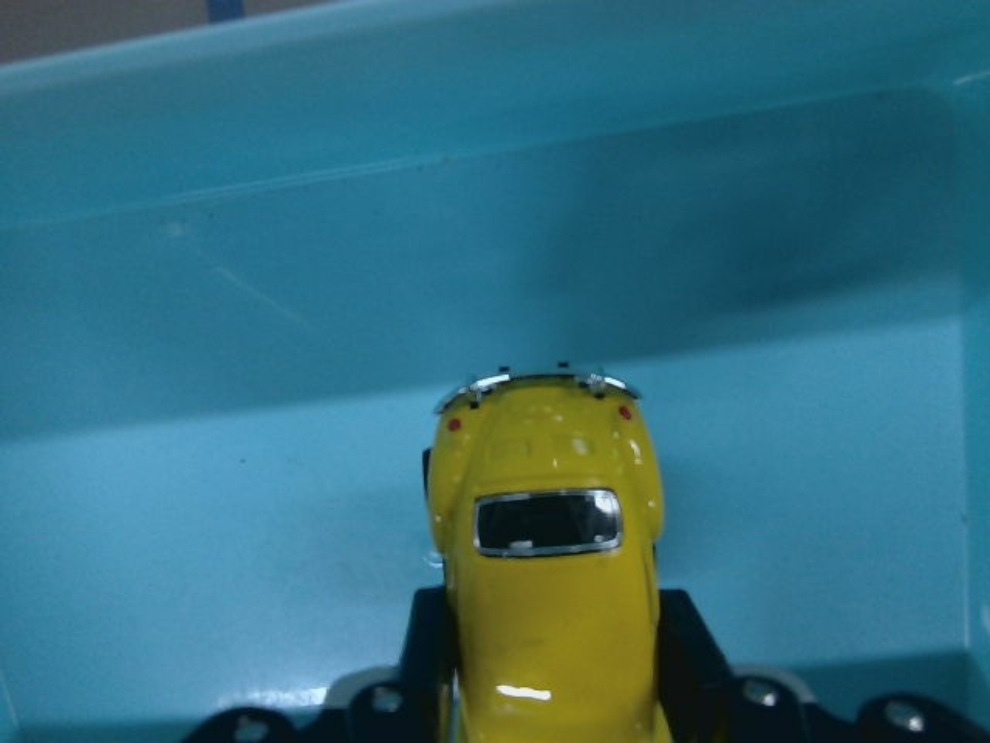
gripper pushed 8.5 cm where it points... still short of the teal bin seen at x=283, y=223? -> no
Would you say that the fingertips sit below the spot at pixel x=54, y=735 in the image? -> no
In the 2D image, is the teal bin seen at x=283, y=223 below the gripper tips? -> no
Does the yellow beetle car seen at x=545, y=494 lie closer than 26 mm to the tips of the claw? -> no
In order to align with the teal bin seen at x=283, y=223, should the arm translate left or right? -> left
